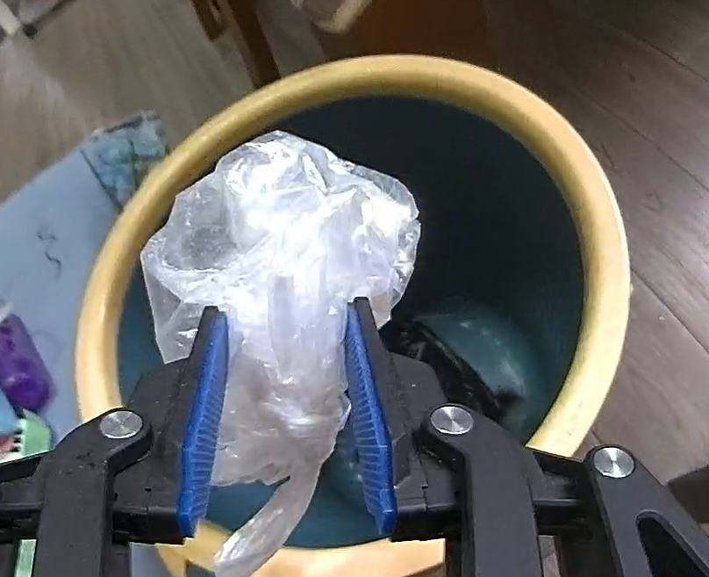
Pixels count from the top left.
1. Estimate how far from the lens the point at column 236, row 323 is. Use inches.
4.7 in.
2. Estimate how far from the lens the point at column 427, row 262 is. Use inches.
16.1 in.
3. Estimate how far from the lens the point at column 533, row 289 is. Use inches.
12.6 in.
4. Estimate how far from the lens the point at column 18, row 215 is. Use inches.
14.8 in.
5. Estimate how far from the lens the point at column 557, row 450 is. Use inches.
6.5 in.
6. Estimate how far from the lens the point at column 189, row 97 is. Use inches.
30.8 in.
